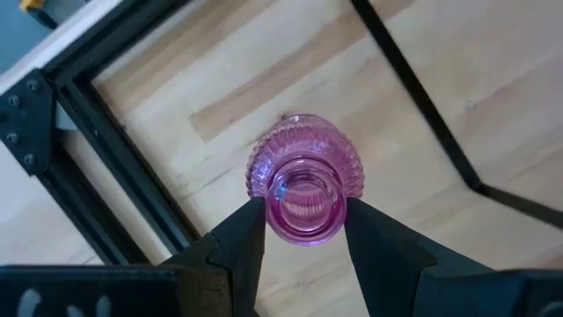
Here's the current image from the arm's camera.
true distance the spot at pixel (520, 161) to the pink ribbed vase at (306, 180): 21.4 centimeters
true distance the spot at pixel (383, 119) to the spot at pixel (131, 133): 20.3 centimeters
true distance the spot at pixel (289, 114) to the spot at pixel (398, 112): 8.3 centimeters
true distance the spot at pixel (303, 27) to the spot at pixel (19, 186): 26.9 centimeters
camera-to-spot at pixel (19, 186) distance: 23.9 centimeters
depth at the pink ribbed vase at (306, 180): 9.7 centimeters
